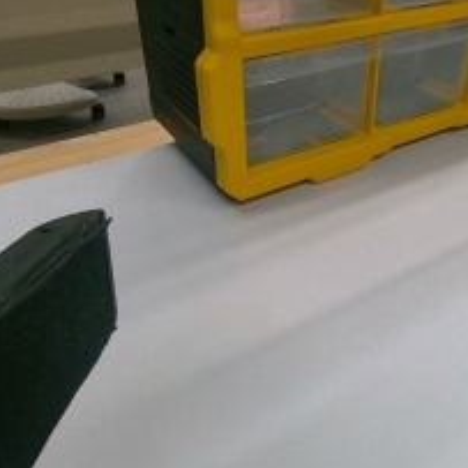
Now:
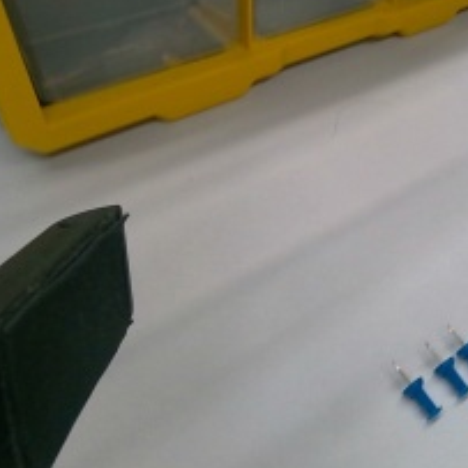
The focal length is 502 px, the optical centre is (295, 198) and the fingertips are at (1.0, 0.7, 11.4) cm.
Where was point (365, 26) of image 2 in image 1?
[447, 119]
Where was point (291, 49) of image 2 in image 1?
[398, 135]
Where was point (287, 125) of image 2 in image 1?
[400, 186]
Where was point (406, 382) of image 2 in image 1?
out of view
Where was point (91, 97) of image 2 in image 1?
[271, 163]
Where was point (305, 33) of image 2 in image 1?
[406, 124]
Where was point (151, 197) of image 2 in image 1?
[314, 230]
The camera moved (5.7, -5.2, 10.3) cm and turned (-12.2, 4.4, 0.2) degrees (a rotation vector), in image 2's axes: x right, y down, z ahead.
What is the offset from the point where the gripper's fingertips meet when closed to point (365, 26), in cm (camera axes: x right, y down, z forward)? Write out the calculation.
Same point in image 1: (447, 119)
Lens distortion: small
With the camera's turn undone = (447, 119) rotated by (12.2, -4.4, -0.2) degrees = (413, 6)
Shift in x = 413 - 365 = 48 px
Pixels from centre = 413 - 295 = 118 px
Depth = (focal length * move right - pixels from centre * move ahead) / shift = (502 * 5.7 - 118 * 10.3) / 48 = (2861.4 - 1215.4) / 48 = 1646 / 48 = 34.3 cm
Right of the camera = (x - centre x) * depth / focal length = (365 - 295) * 34.3 / 502 = 4.8 cm
Down from the camera = (y - centre y) * depth / focal length = (26 - 198) * 34.3 / 502 = -11.8 cm
From the fingertips = (right, down, depth) - fingertips = (4.8, -11.8, 34.3) - (1.0, 0.7, 11.4) = (3.8, -12.5, 22.9) cm
Between the fingers? no
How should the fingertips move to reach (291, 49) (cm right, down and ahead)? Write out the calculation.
Same point in image 1: (398, 135)
Lens distortion: small
With the camera's turn undone = (398, 135) rotated by (12.2, -4.4, -0.2) degrees = (362, 23)
Shift in x = 362 - 291 = 71 px
Pixels from centre = 362 - 295 = 67 px
Depth = (focal length * move right - pixels from centre * move ahead) / shift = (502 * 5.7 - 67 * 10.3) / 71 = (2861.4 - 690.1) / 71 = 2171.3 / 71 = 30.6 cm
Right of the camera = (x - centre x) * depth / focal length = (291 - 295) * 30.6 / 502 = -0.2 cm
Down from the camera = (y - centre y) * depth / focal length = (49 - 198) * 30.6 / 502 = -9.1 cm
From the fingertips = (right, down, depth) - fingertips = (-0.2, -9.1, 30.6) - (1.0, 0.7, 11.4) = (-1.2, -9.8, 19.2) cm
Between the fingers? no
